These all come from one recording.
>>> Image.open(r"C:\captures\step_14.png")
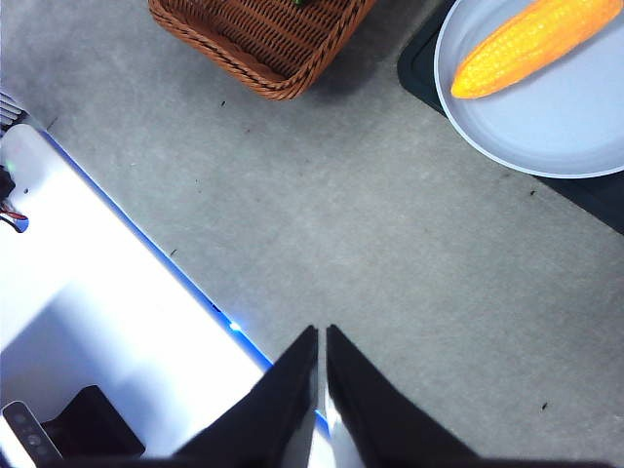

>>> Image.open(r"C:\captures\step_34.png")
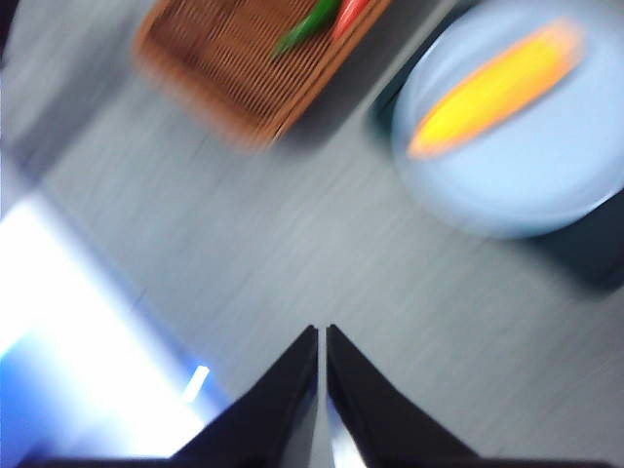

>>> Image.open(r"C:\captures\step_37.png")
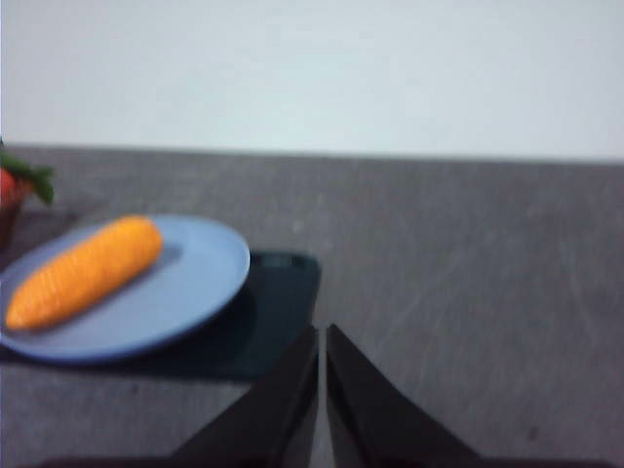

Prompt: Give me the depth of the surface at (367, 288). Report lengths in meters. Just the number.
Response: 0.393

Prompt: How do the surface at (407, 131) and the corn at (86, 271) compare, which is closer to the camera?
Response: corn at (86, 271)

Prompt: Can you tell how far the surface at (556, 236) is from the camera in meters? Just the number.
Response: 0.475

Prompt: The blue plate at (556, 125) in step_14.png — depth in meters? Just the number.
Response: 0.348

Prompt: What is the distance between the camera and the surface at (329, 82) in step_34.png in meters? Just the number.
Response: 0.453

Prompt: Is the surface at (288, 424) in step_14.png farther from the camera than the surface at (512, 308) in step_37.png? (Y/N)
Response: N

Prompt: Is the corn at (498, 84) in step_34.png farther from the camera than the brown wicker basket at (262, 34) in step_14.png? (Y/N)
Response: N

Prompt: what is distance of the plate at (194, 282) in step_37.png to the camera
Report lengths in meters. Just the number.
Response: 0.386

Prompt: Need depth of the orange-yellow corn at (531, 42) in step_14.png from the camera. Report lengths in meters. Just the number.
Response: 0.321

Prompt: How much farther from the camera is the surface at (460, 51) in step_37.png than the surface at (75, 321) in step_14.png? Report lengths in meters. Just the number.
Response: 0.192

